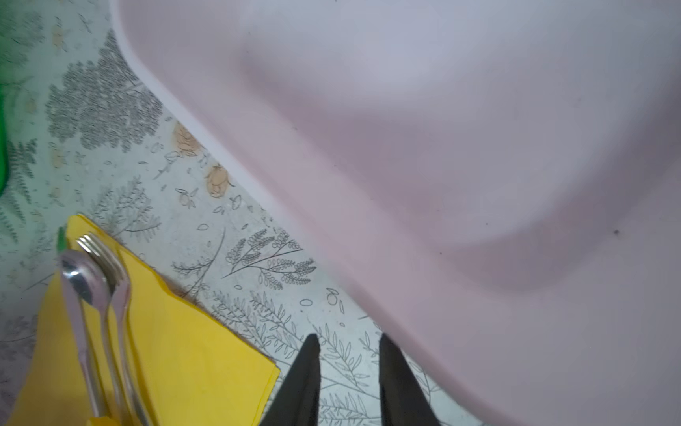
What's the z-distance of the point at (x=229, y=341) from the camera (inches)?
6.8 inches

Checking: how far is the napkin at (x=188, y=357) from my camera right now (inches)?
7.2 inches

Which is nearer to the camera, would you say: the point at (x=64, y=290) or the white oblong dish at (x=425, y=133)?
the white oblong dish at (x=425, y=133)

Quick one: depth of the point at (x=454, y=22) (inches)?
4.9 inches

